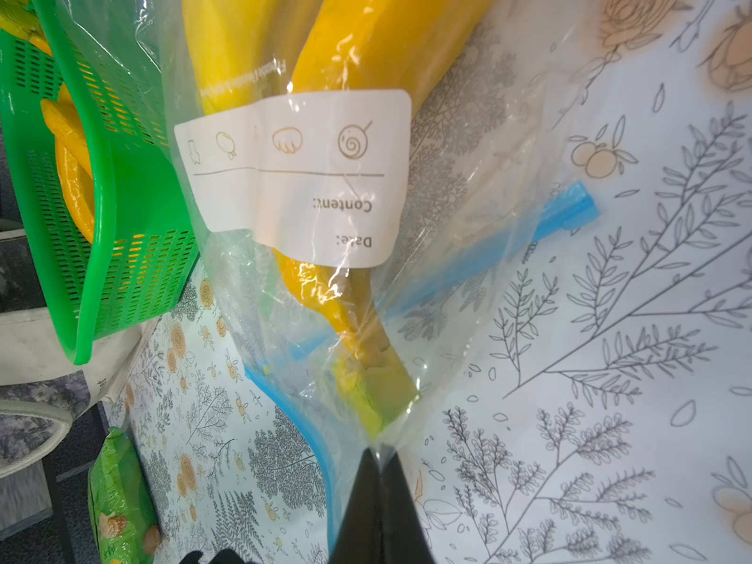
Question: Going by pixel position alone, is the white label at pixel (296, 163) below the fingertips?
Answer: No

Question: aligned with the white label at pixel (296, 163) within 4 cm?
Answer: No

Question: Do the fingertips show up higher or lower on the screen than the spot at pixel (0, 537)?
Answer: Higher

